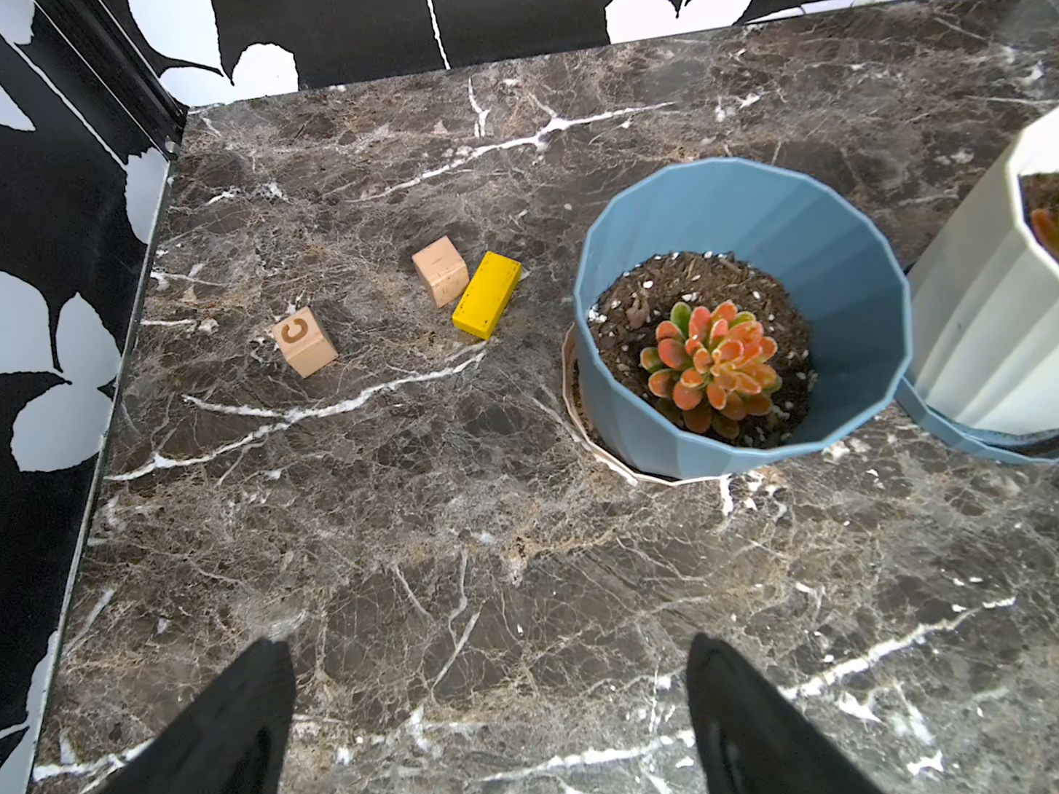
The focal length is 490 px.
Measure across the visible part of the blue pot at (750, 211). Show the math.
Actual size ~ 14.0 cm
Opposite edges: (723, 159), (758, 466)
Size in pixels = sqrt((758 - 723)**2 + (466 - 159)**2) = 309 px
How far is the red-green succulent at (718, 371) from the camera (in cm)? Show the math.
Actual size ~ 5.9 cm
Opposite edges: (656, 336), (769, 399)
Size in pixels = sqrt((769 - 656)**2 + (399 - 336)**2) = 129 px
Distance from the camera = focal length * actual size / size in pixels = 490 * 5.9 / 129 = 22.4 cm
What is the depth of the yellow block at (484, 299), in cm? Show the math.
Actual size ~ 6.1 cm
Opposite edges: (468, 332), (505, 257)
Size in pixels = sqrt((505 - 468)**2 + (332 - 257)**2) = 84 px
Distance from the camera = focal length * actual size / size in pixels = 490 * 6.1 / 84 = 35.6 cm
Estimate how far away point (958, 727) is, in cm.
24.6
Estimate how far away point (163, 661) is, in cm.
29.8
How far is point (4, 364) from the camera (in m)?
0.340
